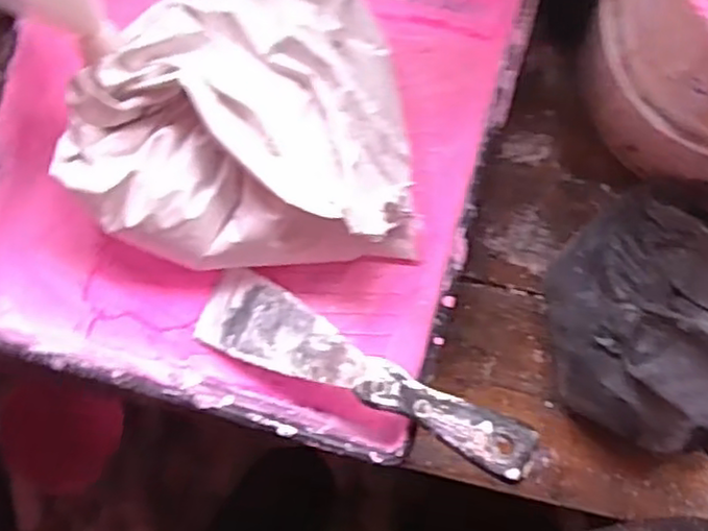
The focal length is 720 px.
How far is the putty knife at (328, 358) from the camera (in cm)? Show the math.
Edges: (210, 298), (534, 460)
Actual span across the line of sight ~ 19.4 cm
Apparent span = sqrt((534 - 210)**2 + (460 - 298)**2) = 362 px
Depth = focal length * actual span / apparent span = 720 * 19.4 / 362 = 38.6 cm
